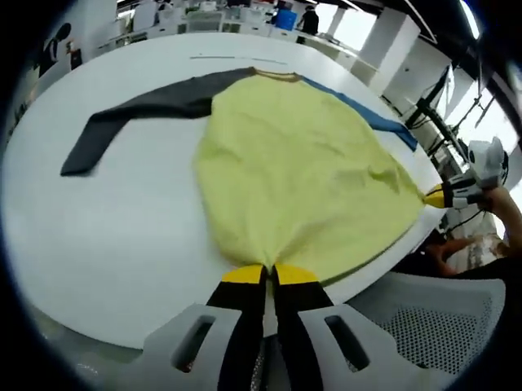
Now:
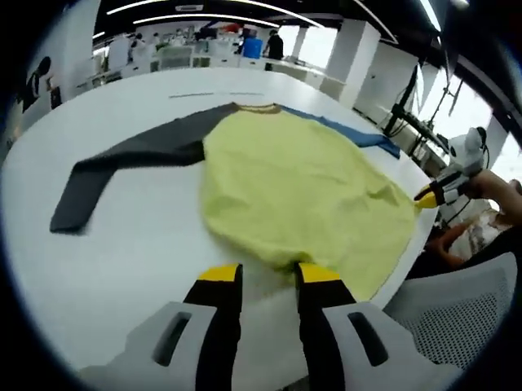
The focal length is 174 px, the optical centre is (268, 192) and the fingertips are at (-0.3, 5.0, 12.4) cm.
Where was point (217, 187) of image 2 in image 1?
[215, 139]
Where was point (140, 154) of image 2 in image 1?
[153, 107]
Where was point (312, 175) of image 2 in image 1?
[313, 143]
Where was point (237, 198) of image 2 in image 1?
[232, 150]
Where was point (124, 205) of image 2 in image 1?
[131, 151]
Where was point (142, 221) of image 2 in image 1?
[143, 165]
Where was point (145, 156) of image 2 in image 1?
[157, 109]
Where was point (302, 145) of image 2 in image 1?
[311, 114]
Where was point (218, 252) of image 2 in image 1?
[201, 200]
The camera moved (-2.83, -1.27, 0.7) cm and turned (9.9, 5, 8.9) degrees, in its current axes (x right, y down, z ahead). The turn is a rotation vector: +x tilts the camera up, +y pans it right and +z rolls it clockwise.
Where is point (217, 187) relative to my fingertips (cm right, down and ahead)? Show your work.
In image 1: (215, 139)
Lens distortion: too large to triangulate
Depth by eye ≈ 18.3 cm
Right of the camera = (x − centre x) × depth / focal length = (217 − 268) × 18.3 / 174 = -5.4 cm
Down from the camera = (y − centre y) × depth / focal length = (187 − 192) × 18.3 / 174 = -0.5 cm
Offset = (right, down, depth) − fingertips = (-5.4, -0.5, 18.3) − (-0.3, 5.0, 12.4) = (-5.1, -5.5, 5.9) cm
Between the fingers? no
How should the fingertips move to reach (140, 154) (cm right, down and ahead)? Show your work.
In image 1: (153, 107)
Lens distortion: too large to triangulate
Depth by eye ≈ 18.6 cm
Right of the camera ≈ -17.4 cm
Down from the camera ≈ -5.2 cm
Offset = (right, down, depth) − fingertips = (-17.4, -5.2, 18.6) − (-0.3, 5.0, 12.4) = (-17.1, -10.2, 6.2) cm
Between the fingers? no
